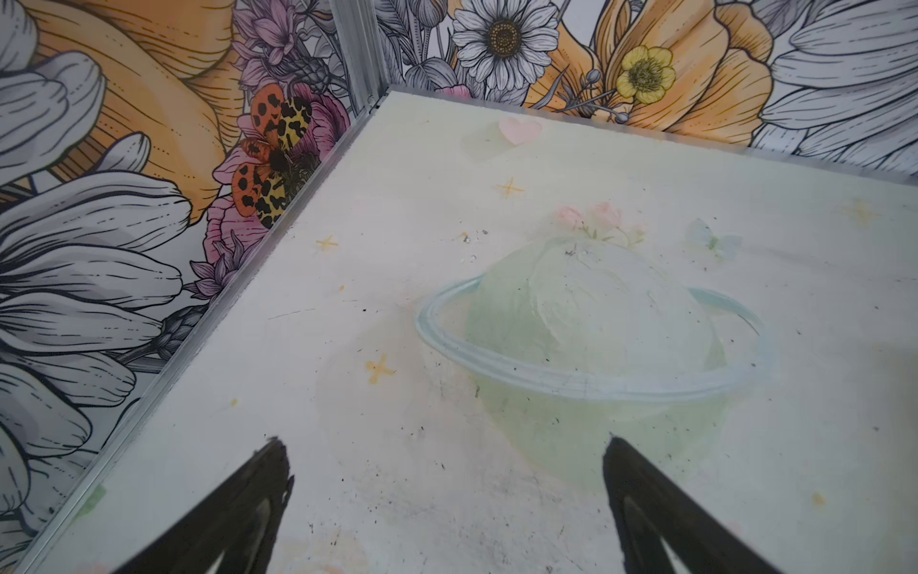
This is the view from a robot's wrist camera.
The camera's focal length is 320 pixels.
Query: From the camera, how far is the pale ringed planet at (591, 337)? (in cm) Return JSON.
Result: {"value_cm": 25.8}
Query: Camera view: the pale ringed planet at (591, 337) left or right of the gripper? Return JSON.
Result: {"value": "right"}
